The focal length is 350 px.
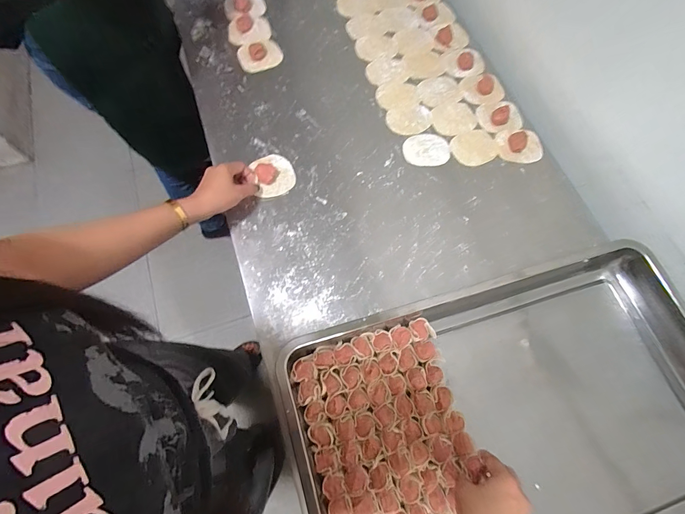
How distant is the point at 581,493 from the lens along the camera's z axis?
454mm

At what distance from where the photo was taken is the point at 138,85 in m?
0.778

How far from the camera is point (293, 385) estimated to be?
0.471 metres

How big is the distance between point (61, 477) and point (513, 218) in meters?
0.628

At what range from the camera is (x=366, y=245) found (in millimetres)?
569

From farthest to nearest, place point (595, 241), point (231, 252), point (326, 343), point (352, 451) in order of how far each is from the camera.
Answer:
point (231, 252) > point (595, 241) > point (326, 343) > point (352, 451)

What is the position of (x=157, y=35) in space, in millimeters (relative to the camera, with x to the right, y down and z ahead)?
(-380, -455, 710)

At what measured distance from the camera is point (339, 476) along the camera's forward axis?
42.6 centimetres

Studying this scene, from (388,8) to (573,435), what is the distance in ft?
2.861

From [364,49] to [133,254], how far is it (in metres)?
0.599

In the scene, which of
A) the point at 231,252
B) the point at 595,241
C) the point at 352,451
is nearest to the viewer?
the point at 352,451

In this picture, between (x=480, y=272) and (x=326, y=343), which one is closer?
(x=326, y=343)

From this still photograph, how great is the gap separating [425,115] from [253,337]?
3.143ft

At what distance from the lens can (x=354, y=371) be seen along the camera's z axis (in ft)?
1.532

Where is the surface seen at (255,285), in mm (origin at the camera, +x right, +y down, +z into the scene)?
(-136, 45, 538)

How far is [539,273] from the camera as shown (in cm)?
51.2

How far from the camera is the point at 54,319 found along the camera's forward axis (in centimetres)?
21.0

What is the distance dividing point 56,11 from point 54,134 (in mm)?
1119

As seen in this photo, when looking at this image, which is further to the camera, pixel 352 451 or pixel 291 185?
pixel 291 185

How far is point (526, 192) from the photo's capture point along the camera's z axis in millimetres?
608

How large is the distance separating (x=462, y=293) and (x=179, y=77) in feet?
2.566

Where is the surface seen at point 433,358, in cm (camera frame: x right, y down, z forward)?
(12.6, 14.1, 47.9)

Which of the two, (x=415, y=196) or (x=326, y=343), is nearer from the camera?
(x=326, y=343)
